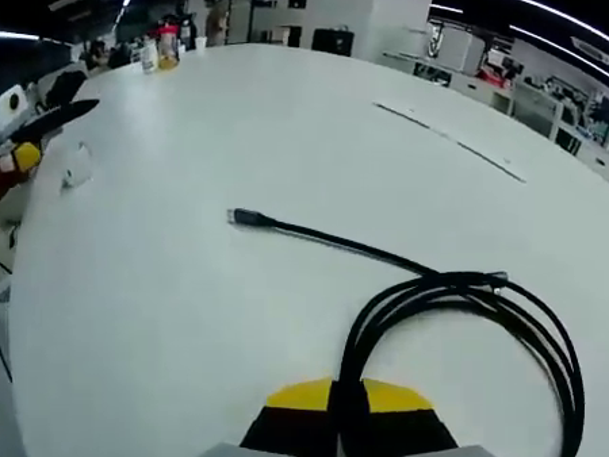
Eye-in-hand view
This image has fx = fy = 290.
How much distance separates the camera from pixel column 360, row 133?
It's roughly 356 mm from the lens.
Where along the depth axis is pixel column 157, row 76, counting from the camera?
Looks like 756 mm.
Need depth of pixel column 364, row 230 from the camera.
Depth: 204 mm.
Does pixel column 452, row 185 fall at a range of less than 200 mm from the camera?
no
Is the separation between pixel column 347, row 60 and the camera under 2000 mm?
yes
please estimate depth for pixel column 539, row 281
That's 171 mm.
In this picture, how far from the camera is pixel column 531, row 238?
214 mm.
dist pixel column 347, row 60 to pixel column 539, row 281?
Straight line: 1216 mm.
